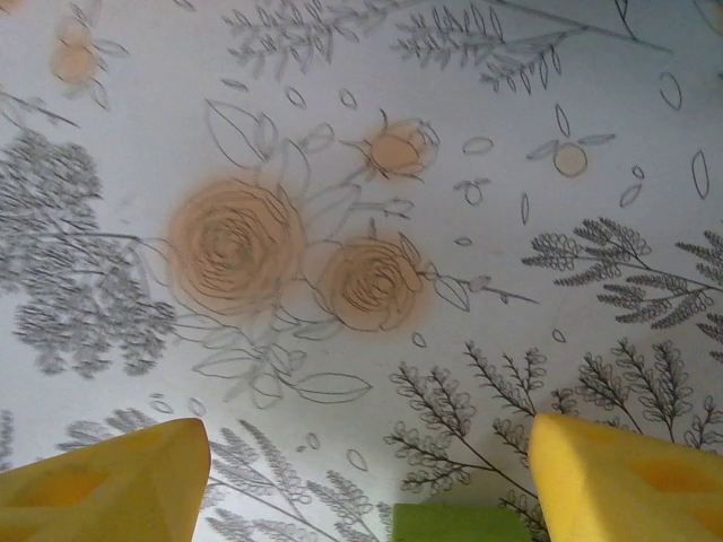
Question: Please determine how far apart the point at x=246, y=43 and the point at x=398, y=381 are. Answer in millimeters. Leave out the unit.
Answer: 109

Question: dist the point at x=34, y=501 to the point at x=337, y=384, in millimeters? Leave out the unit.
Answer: 71

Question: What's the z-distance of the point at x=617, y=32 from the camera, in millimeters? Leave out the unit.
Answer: 123

